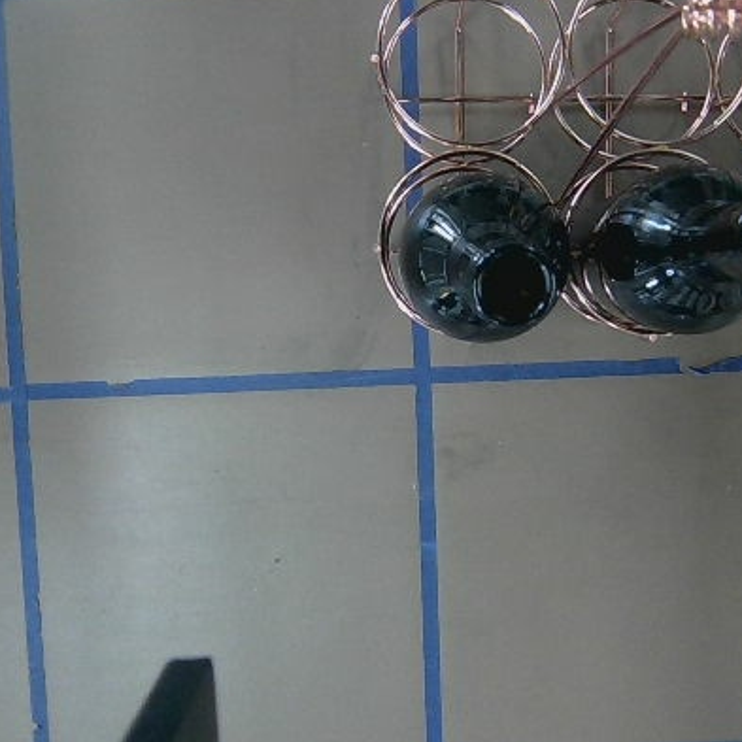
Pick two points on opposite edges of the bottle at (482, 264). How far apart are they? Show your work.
True size ≈ 6.9 cm
Opposite edges: (466, 338), (502, 176)
Size in the image = √((502 − 466)² + (338 − 176)²) = 166 px
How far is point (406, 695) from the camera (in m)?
0.540
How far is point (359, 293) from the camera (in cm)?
52.3
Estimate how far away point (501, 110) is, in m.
0.513
